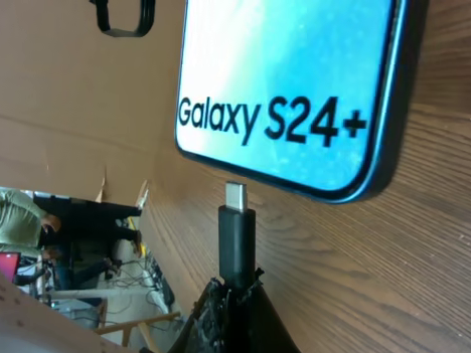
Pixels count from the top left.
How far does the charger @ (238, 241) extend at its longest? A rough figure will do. 1 inch
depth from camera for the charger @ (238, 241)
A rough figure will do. 3 inches
